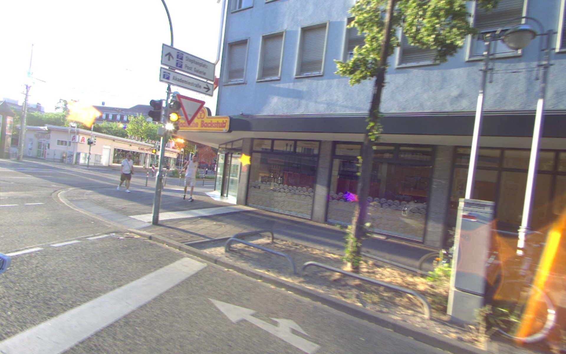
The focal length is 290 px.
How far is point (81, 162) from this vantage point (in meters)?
34.2

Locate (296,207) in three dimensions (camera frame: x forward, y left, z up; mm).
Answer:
(10566, -450, -791)

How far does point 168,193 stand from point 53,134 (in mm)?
30454

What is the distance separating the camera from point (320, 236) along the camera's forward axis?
788 cm

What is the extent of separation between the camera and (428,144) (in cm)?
809

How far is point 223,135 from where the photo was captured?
12.1 meters

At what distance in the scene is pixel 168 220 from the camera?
790cm

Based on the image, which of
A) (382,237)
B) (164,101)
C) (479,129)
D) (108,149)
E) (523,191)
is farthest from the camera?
(108,149)

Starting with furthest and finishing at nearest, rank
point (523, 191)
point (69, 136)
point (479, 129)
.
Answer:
point (69, 136) > point (523, 191) > point (479, 129)

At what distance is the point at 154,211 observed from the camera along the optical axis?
9103 mm

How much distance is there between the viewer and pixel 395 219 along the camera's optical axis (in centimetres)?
866

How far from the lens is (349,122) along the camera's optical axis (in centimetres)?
764

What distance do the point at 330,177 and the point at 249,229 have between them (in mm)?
3416

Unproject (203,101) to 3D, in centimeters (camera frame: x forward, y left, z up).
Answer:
(789, 219, 218)

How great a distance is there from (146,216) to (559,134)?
376 inches

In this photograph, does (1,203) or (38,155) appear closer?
(1,203)

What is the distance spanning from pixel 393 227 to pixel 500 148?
10.8 feet

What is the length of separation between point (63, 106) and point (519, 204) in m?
63.2

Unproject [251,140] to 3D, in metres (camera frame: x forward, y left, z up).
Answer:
(11.73, 1.34, 1.71)

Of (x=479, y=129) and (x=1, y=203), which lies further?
(x=1, y=203)

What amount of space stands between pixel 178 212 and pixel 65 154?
30614 millimetres

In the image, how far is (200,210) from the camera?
9.90m

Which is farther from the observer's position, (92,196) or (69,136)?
(69,136)
